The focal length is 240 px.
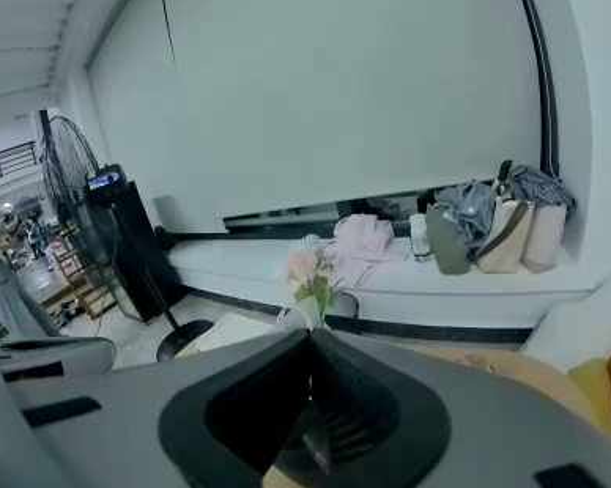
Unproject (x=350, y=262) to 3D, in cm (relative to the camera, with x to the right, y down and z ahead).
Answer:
(19.3, 8.0, 101.9)

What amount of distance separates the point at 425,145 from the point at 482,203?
1.099ft

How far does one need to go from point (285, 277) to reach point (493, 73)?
0.962 metres

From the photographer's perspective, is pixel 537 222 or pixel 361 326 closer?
pixel 537 222

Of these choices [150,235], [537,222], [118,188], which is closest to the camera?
[537,222]

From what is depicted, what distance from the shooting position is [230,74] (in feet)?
3.339

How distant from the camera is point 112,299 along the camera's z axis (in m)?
2.079

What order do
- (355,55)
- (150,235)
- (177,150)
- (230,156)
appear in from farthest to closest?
(150,235) → (177,150) → (230,156) → (355,55)

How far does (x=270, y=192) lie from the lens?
126.7cm

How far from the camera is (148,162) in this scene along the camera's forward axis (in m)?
1.737

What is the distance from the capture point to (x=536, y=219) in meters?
0.546

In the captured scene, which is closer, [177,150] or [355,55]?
[355,55]

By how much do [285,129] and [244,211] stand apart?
1.921 feet

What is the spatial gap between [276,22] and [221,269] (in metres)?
1.414

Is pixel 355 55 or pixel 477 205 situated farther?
pixel 355 55

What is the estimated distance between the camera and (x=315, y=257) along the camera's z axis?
433mm

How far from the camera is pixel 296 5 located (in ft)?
2.361

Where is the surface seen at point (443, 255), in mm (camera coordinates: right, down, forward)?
(489, 49, 776)

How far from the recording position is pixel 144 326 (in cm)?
168.2

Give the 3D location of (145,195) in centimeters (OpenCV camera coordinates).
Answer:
(-152.5, -43.0, 201.0)

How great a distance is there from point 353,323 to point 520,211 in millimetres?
778

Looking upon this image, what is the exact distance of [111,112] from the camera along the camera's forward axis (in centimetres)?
178.4

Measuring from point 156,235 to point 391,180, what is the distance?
6.539 feet
